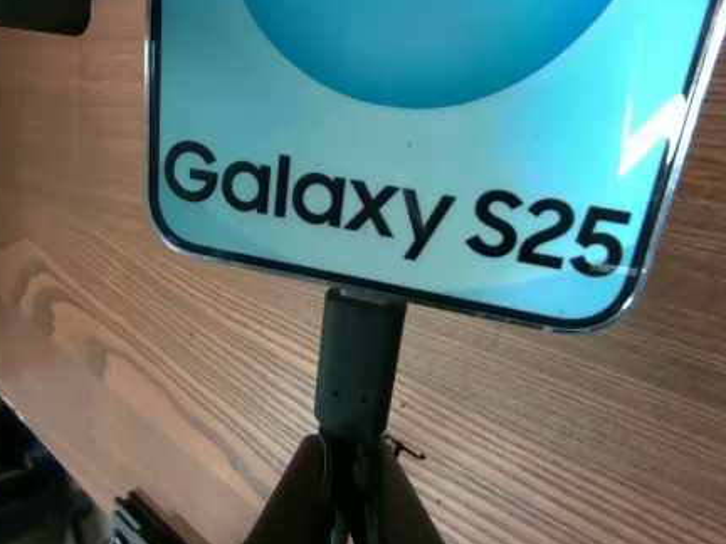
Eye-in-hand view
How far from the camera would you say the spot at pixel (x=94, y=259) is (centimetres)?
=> 51.2 cm
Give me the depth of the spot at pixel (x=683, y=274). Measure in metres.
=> 0.210 m
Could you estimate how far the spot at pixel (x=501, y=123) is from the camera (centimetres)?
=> 6.5 cm
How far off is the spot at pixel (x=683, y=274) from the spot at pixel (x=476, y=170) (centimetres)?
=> 17.9 cm
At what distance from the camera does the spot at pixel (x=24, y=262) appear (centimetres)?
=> 62.4 cm
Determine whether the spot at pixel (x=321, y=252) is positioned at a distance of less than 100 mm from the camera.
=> Yes
